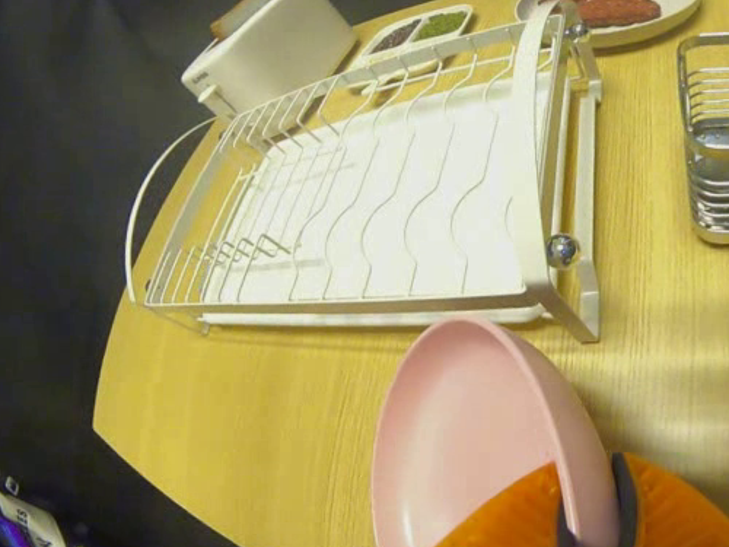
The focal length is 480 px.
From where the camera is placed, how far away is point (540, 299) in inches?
7.92

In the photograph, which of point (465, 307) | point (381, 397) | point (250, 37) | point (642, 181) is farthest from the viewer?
point (250, 37)

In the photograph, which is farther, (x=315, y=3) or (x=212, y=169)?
(x=315, y=3)

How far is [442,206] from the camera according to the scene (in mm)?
365

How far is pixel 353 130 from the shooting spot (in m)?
0.500

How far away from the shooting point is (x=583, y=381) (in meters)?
0.234

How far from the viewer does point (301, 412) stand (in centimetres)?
36.6

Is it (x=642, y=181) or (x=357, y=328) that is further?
(x=357, y=328)

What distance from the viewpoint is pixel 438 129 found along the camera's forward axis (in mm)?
417

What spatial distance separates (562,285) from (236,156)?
0.546 meters

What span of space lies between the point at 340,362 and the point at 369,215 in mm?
142

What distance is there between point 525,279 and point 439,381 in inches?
3.06

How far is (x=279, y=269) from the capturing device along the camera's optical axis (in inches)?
18.21

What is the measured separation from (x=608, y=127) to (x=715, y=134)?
0.092 m

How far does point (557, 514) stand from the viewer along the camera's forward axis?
0.095m

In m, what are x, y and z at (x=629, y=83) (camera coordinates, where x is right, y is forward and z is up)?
(0.201, 0.321, 0.185)

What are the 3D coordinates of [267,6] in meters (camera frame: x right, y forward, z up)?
(-0.177, 0.530, 0.375)

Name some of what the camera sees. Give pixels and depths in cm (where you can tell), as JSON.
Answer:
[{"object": "white wire dish rack", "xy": [379, 196]}, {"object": "small divided dish", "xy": [416, 31], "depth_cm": 56.0}, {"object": "pink plate", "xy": [467, 436]}, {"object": "white box-like appliance", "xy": [270, 43], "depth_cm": 54.3}]
